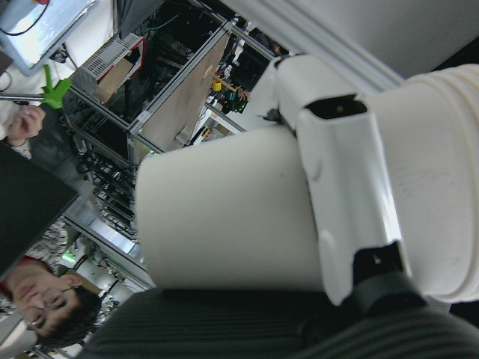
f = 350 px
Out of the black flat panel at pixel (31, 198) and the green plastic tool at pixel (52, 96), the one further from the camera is the green plastic tool.
